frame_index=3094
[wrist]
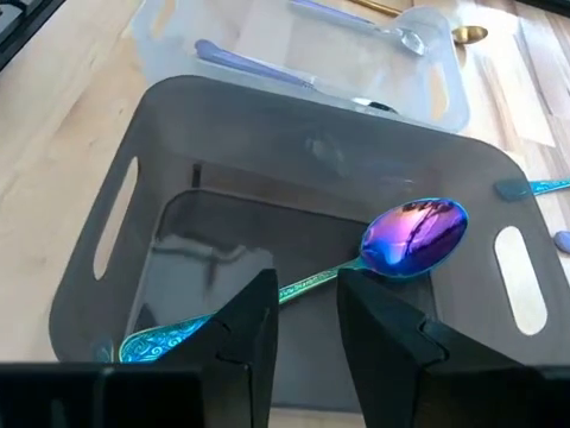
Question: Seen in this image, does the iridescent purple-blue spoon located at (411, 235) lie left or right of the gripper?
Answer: right

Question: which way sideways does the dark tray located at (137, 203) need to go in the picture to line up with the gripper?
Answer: right

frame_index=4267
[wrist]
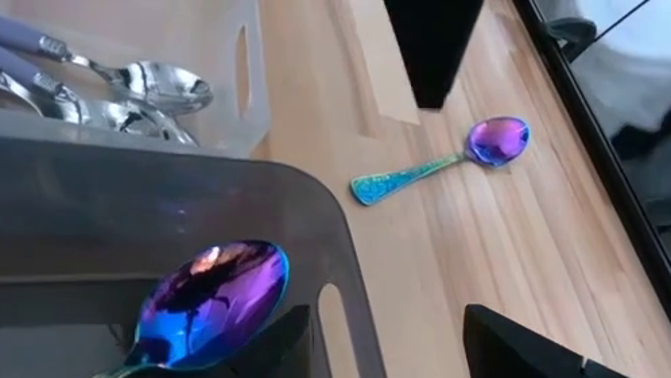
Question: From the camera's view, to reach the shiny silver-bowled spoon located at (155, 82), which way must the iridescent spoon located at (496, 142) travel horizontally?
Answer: left

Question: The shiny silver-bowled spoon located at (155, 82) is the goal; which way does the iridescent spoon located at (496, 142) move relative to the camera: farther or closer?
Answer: closer

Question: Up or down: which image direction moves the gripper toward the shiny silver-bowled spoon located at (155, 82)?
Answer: up

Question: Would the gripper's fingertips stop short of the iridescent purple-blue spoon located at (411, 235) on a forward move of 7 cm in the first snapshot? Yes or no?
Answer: yes

